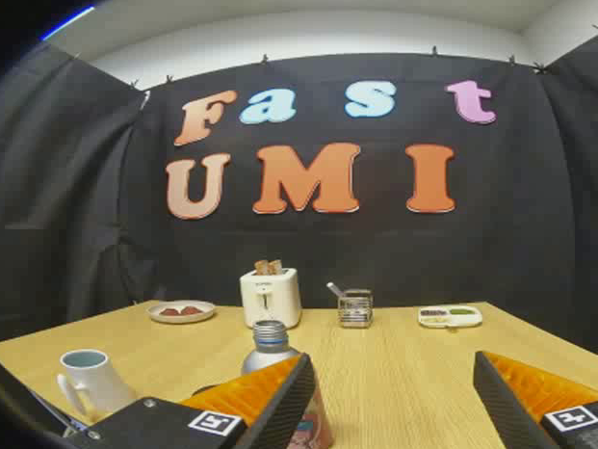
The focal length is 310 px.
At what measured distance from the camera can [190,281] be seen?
109.0cm

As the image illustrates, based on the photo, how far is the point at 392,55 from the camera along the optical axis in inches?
38.78

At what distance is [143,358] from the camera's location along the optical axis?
52.9 cm

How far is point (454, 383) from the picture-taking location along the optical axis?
0.373 m

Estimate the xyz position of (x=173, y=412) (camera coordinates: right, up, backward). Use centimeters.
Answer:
(-4.8, -6.7, -7.7)

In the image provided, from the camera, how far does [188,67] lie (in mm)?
1326

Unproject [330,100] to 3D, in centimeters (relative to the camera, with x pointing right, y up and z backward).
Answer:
(8.7, 50.3, -102.0)

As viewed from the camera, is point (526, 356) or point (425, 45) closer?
point (526, 356)

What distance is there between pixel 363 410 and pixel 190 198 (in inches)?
39.31

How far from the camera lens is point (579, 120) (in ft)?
2.238

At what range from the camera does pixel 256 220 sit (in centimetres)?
104.0

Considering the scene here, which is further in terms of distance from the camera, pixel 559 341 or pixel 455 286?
pixel 455 286

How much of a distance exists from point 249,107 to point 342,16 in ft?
2.516

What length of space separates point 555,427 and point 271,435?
0.298 feet

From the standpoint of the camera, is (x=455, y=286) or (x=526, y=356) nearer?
(x=526, y=356)

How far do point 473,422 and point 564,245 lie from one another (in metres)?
0.869

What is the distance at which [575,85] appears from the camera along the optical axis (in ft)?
2.167
